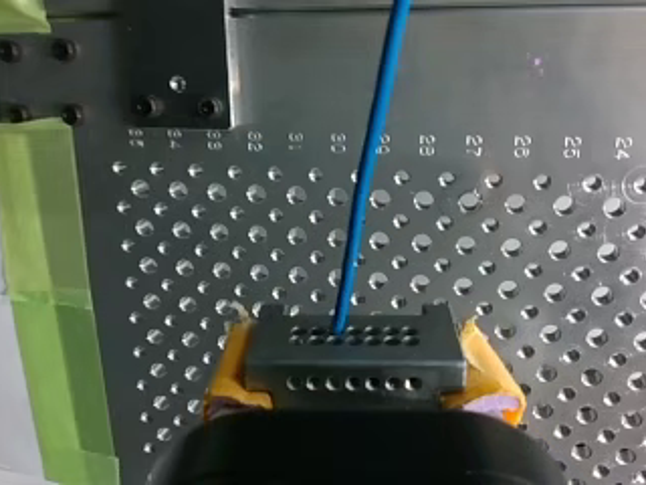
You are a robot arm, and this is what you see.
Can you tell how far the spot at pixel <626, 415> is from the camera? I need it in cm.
approx. 28.0 cm
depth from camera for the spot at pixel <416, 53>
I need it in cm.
approx. 25.7 cm
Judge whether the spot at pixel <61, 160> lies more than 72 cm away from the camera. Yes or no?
no
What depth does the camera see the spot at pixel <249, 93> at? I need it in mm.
approx. 279 mm
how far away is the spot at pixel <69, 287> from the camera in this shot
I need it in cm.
approx. 33.0 cm
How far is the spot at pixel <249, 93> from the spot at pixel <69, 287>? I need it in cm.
approx. 14.6 cm
